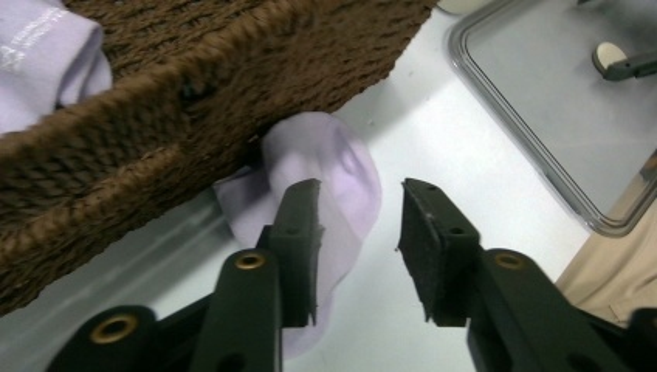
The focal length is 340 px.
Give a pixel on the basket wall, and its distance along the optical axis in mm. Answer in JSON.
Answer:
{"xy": [192, 86], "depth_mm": 86}

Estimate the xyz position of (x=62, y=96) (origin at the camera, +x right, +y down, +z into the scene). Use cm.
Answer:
(-13.0, -4.3, 16.3)

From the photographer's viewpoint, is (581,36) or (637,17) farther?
(637,17)

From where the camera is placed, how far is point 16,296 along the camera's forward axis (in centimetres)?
13.3

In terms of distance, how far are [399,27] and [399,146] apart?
78 millimetres

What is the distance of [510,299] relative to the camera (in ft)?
0.195

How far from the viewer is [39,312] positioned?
0.149 m

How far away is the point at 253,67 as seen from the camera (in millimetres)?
101

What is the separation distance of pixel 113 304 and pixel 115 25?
0.508 feet

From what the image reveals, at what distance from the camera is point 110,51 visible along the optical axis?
188mm

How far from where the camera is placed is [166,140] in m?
0.098

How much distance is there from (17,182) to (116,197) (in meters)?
0.044

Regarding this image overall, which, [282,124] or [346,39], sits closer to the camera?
[346,39]

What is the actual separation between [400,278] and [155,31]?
0.674 feet

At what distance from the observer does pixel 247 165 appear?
183mm

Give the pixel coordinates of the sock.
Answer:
(329,166)

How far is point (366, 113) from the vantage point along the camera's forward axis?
222 millimetres

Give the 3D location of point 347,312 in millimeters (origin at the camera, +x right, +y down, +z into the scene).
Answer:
(11, 70, 184)

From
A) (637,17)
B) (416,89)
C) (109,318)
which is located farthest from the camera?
(637,17)
